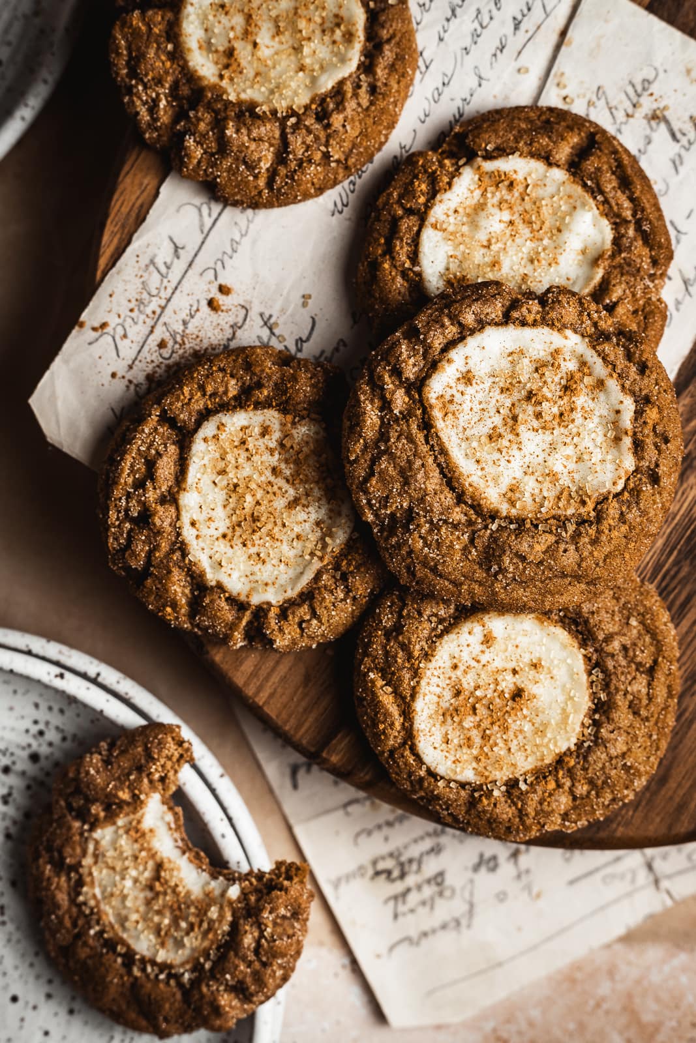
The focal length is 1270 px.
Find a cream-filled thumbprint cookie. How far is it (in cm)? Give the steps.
Pixel: (513, 448)
Edges: (344, 442), (681, 452)
Size in pixels = sqrt((681 - 344)^2 + (452 - 442)^2) = 337 px
Actual size: about 8.0 cm
Distance = focal length * actual size / size in pixels = 1270 * 8.0 / 337 = 30.1 cm
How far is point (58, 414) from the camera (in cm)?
33.4
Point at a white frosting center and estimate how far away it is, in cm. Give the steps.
Pixel: (531, 422)
Edges: (441, 359), (623, 484)
Size in pixels = sqrt((623 - 441)^2 + (484 - 359)^2) = 221 px
Actual size: about 5.2 cm
Distance = focal length * actual size / size in pixels = 1270 * 5.2 / 221 = 29.9 cm
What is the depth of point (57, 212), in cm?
37.0
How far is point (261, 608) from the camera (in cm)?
31.9
